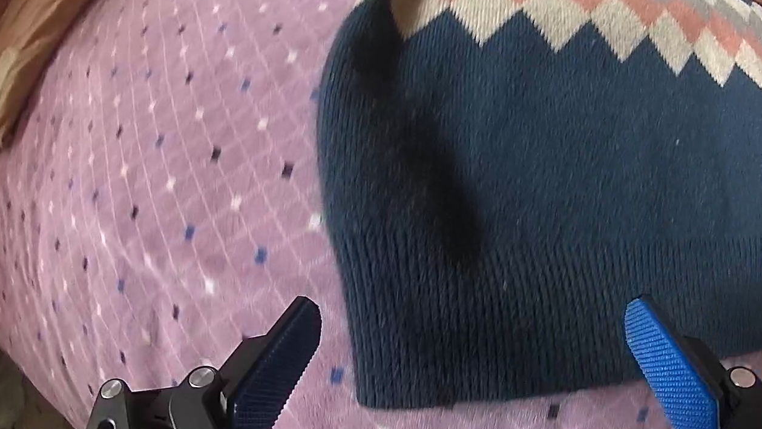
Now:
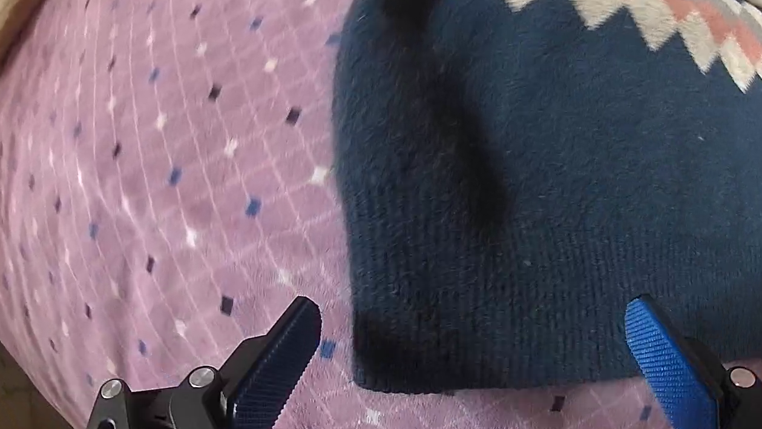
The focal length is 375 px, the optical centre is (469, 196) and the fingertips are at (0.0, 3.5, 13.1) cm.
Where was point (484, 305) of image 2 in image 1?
[466, 328]
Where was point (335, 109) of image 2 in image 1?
[320, 164]
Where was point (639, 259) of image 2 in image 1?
[619, 270]
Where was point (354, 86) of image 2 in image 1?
[332, 144]
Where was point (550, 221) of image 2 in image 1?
[527, 245]
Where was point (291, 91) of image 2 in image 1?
[283, 147]
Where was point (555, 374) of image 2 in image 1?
[541, 385]
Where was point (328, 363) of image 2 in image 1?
[339, 387]
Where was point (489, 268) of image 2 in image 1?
[469, 294]
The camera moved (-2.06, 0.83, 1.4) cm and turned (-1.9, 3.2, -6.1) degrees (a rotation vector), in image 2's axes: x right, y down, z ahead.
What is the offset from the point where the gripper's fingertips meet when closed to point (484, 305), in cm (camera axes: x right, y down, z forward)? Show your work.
In image 1: (466, 328)
Lens distortion: small
With the camera's turn undone = (466, 328) rotated by (1.9, -3.2, 6.1) degrees = (432, 312)
Shift in x = 432 - 484 = -52 px
Pixels from centre = 432 - 469 = -37 px
Depth = (focal length · move right - pixels from centre · move ahead) / shift = (375 · (-2.06) - (-37) · 1.4) / (-52) = (-772.5 - (-51.8)) / (-52) = -720.7 / (-52) = 13.9 cm
Right of the camera = (x - centre x) · depth / focal length = (484 - 469) · 13.9 / 375 = 0.6 cm
Down from the camera = (y - centre y) · depth / focal length = (305 - 196) · 13.9 / 375 = 4.0 cm
From the fingertips = (right, down, depth) - fingertips = (0.6, 4.0, 13.9) - (0.0, 3.5, 13.1) = (0.6, 0.5, 0.8) cm
Between the fingers? maybe
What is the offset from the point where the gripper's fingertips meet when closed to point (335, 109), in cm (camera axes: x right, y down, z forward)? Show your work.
In image 1: (320, 164)
Lens distortion: small
With the camera's turn undone = (320, 164) rotated by (1.9, -3.2, 6.1) degrees = (300, 133)
Shift in x = 300 - 335 = -35 px
Pixels from centre = 300 - 469 = -169 px
Depth = (focal length · move right - pixels from centre · move ahead) / shift = (375 · (-2.06) - (-169) · 1.4) / (-35) = (-772.5 - (-236.6)) / (-35) = -535.9 / (-35) = 15.3 cm
Right of the camera ≈ -5.8 cm
Down from the camera ≈ -3.8 cm
From the fingertips = (right, down, depth) - fingertips = (-5.8, -3.8, 15.3) - (0.0, 3.5, 13.1) = (-5.8, -7.3, 2.2) cm
Between the fingers? no
